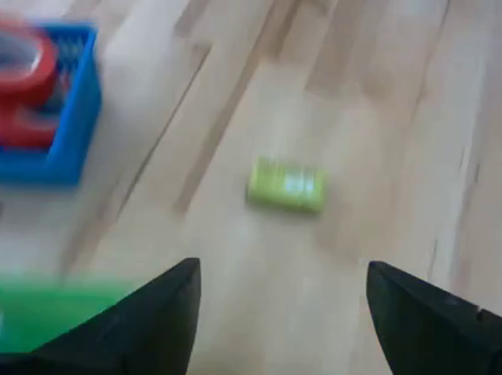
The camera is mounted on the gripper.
Prompt: Fingertips to the small yellow-green staple box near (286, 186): how far?
Response: 14.5 centimetres

